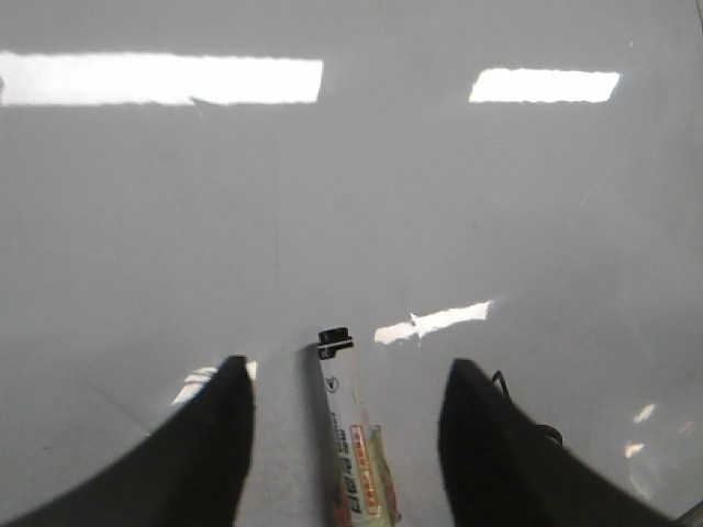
[INFO] the surface at (59, 449) ↔ the surface at (110, 299) distance: 0.05 m.
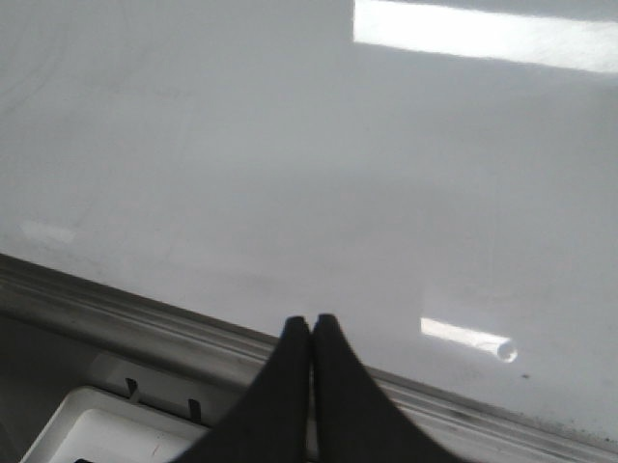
[INFO] the surface at (586, 200) ↔ the surface at (60, 199) distance: 0.22 m.
